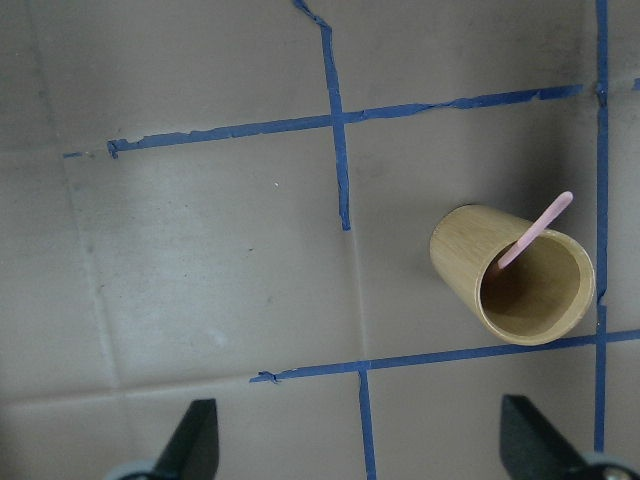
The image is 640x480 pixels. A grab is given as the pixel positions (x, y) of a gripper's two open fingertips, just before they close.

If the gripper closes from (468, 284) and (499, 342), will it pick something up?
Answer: No

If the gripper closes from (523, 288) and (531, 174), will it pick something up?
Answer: Yes

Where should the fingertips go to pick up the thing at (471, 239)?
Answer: [[464, 312], [560, 222]]

